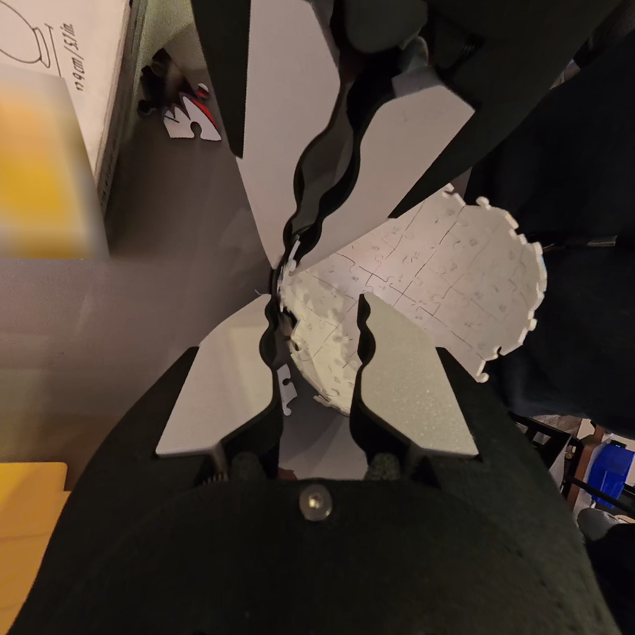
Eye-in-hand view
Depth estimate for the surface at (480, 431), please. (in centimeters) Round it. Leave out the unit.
6
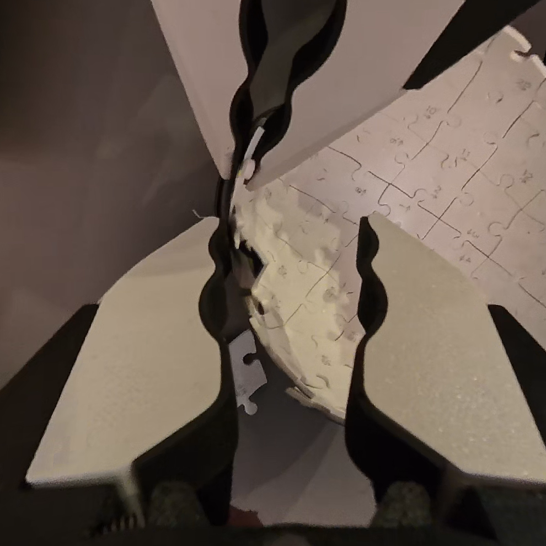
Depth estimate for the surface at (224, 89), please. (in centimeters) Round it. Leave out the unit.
11
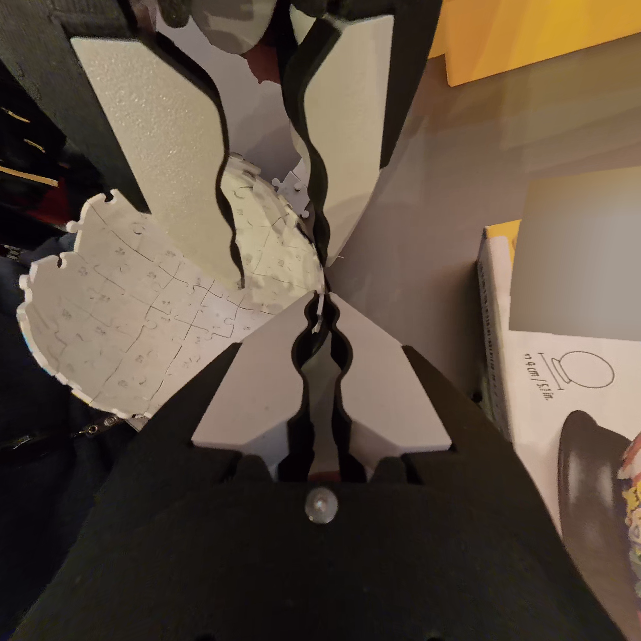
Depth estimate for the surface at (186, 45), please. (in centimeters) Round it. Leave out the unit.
27
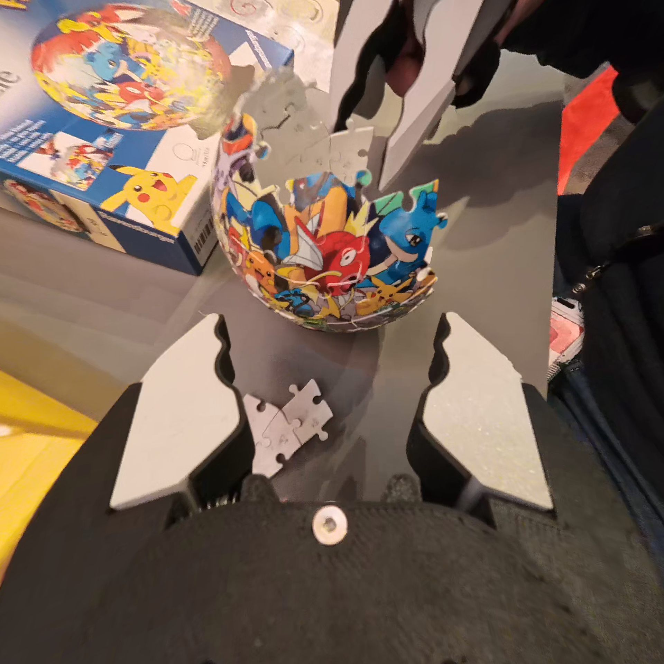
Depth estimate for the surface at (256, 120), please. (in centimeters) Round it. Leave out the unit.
12
